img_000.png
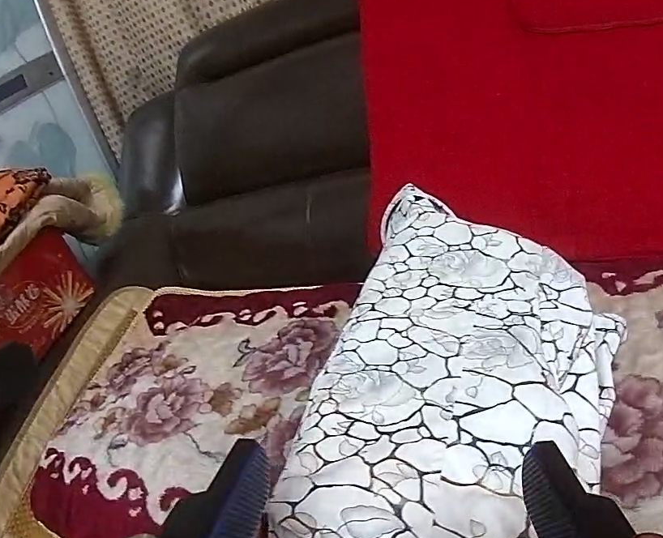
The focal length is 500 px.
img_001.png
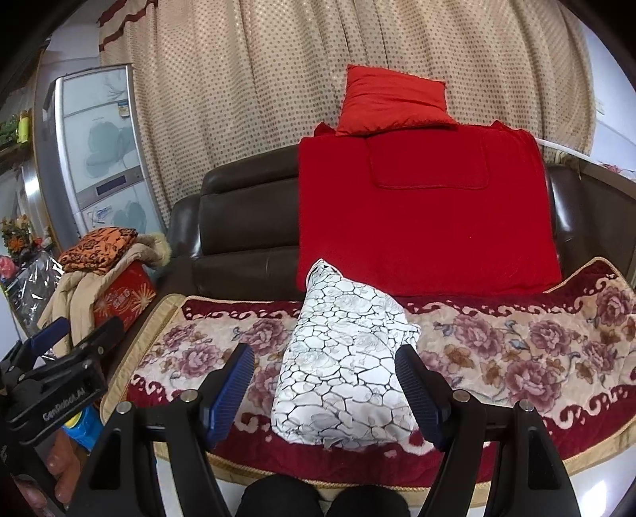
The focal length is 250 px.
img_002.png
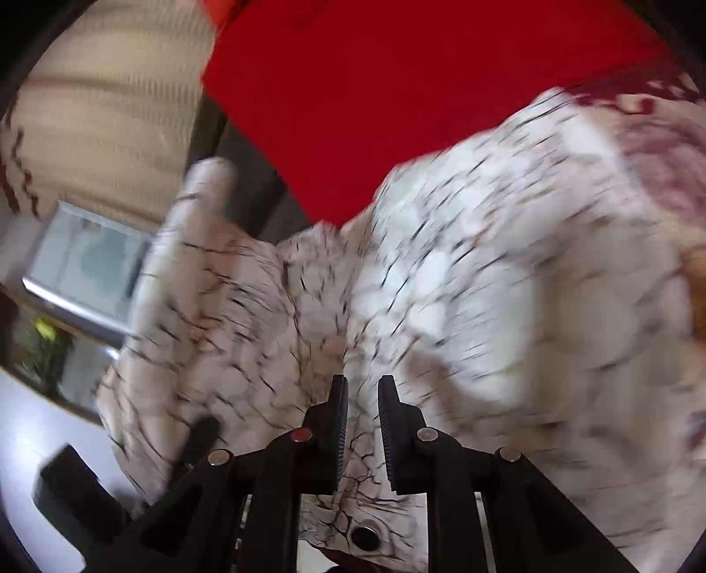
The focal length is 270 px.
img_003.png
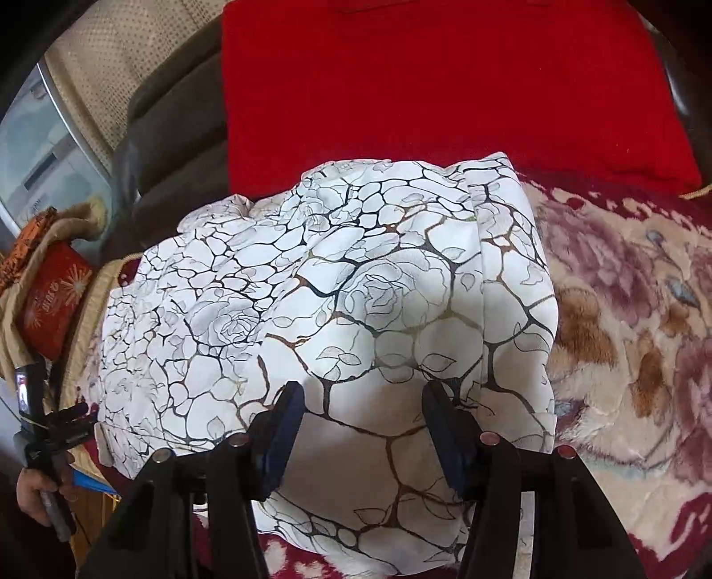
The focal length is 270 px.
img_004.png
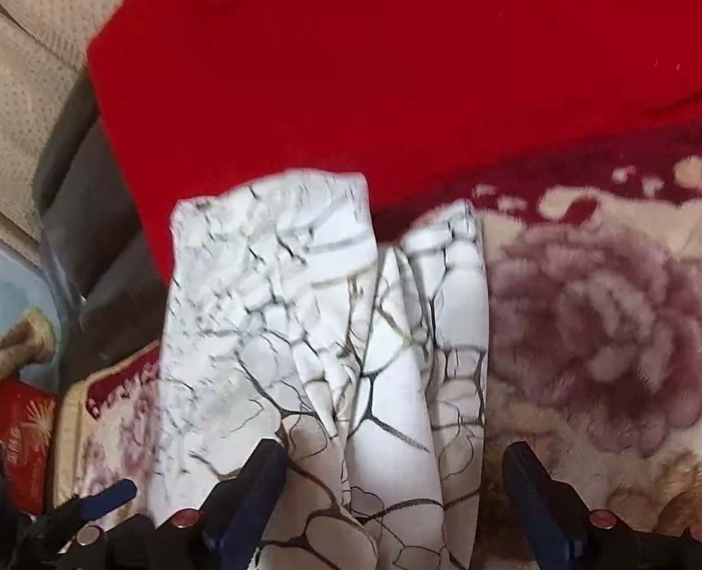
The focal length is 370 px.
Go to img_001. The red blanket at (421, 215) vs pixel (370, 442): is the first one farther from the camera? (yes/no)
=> yes
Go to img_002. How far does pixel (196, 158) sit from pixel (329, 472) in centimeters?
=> around 74.0 centimetres
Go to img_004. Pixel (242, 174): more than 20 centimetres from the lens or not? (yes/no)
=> yes
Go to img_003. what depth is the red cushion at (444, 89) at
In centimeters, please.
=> around 23.8 centimetres
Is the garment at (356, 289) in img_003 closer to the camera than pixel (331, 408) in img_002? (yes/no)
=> no
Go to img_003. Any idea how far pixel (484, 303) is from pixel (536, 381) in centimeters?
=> around 4.2 centimetres
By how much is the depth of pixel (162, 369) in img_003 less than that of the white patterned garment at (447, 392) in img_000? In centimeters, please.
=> 15.0 centimetres
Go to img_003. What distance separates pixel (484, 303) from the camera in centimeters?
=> around 11.5 centimetres
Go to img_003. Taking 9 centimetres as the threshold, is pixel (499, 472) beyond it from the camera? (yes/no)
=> no
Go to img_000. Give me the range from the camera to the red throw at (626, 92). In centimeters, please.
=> around 51.8 centimetres
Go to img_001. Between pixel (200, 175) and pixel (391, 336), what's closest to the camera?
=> pixel (391, 336)
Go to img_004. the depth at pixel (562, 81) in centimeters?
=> around 22.2 centimetres
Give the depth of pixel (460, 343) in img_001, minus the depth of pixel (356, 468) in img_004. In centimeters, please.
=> 30.9 centimetres
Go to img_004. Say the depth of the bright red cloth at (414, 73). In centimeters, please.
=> around 27.0 centimetres
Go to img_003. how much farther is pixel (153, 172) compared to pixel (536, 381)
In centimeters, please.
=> around 35.5 centimetres
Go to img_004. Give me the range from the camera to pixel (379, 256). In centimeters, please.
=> around 14.7 centimetres
